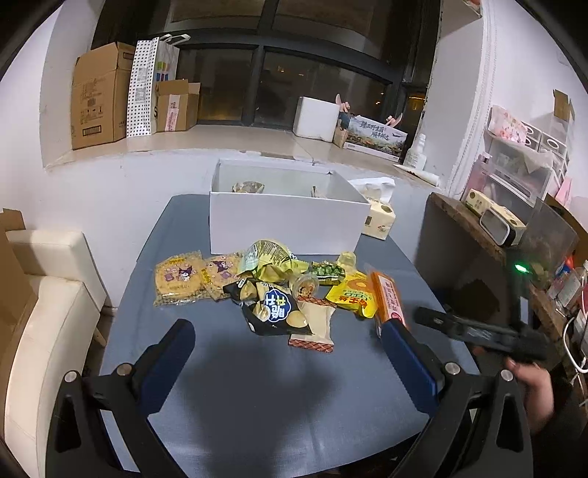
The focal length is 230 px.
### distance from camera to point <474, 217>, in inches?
~23.6 inches

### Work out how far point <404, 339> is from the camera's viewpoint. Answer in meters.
~0.086 meters

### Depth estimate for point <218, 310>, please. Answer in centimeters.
~30.1 centimeters

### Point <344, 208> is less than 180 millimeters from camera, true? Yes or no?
no

